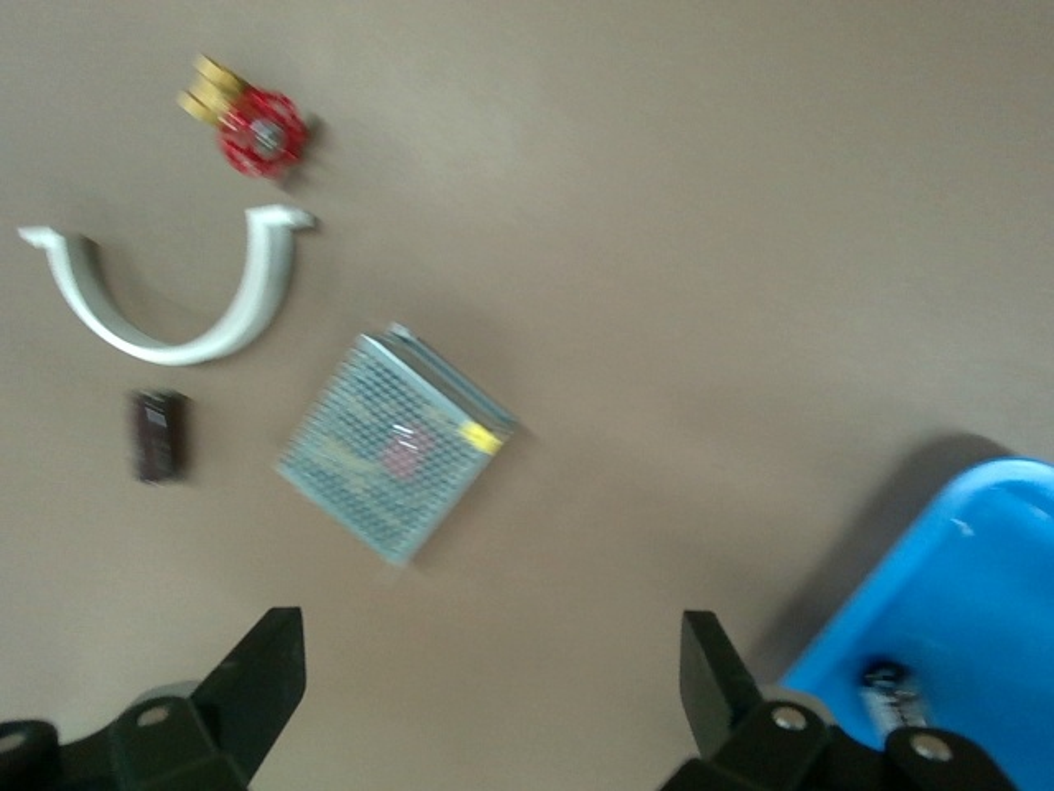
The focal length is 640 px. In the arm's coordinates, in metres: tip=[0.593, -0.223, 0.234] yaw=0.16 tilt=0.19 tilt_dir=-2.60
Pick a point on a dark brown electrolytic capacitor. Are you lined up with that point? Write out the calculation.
Dark brown electrolytic capacitor: pixel (158, 411)
Where the gripper would land: (584, 441)
Error right in the image ≈ -0.292 m
Error up in the image ≈ 0.017 m
Image right, in the arm's axes = (cos(yaw), sin(yaw)) = (cos(0.16), sin(0.16)) = (0.987, 0.159)
Image up, in the arm's axes = (-sin(yaw), cos(yaw)) = (-0.159, 0.987)
Move = error right * image right + error up * image up = -0.292 * (0.987, 0.159) + 0.017 * (-0.159, 0.987) = (-0.291, -0.030) m
New position = tip + move = (0.593, -0.223) + (-0.291, -0.030) = (0.302, -0.253) m
Length of the move = sqrt((-0.291)^2 + (-0.030)^2) = 0.293 m
Lined up (within 0.02 m)? 0.293 >= 0.02, so no
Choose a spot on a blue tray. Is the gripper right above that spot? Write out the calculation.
Blue tray: pixel (957, 605)
Where the gripper would land: (584, 441)
Error right in the image ≈ 0.220 m
Error up in the image ≈ -0.093 m
Image right, in the arm's axes = (cos(yaw), sin(yaw)) = (cos(0.16), sin(0.16)) = (0.987, 0.159)
Image up, in the arm's axes = (-sin(yaw), cos(yaw)) = (-0.159, 0.987)
Move = error right * image right + error up * image up = 0.220 * (0.987, 0.159) + (-0.093) * (-0.159, 0.987) = (0.232, -0.057) m
New position = tip + move = (0.593, -0.223) + (0.232, -0.057) = (0.825, -0.280) m
Length of the move = sqrt(0.232^2 + (-0.057)^2) = 0.239 m
Lined up (within 0.02 m)? 0.239 >= 0.02, so no
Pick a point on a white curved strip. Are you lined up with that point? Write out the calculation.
White curved strip: pixel (272, 223)
Where the gripper would land: (584, 441)
Error right in the image ≈ -0.189 m
Error up in the image ≈ 0.137 m
Image right, in the arm's axes = (cos(yaw), sin(yaw)) = (cos(0.16), sin(0.16)) = (0.987, 0.159)
Image up, in the arm's axes = (-sin(yaw), cos(yaw)) = (-0.159, 0.987)
Move = error right * image right + error up * image up = -0.189 * (0.987, 0.159) + 0.137 * (-0.159, 0.987) = (-0.208, 0.105) m
New position = tip + move = (0.593, -0.223) + (-0.208, 0.105) = (0.385, -0.118) m
Length of the move = sqrt((-0.208)^2 + 0.105^2) = 0.233 m
Lined up (within 0.02 m)? 0.233 >= 0.02, so no
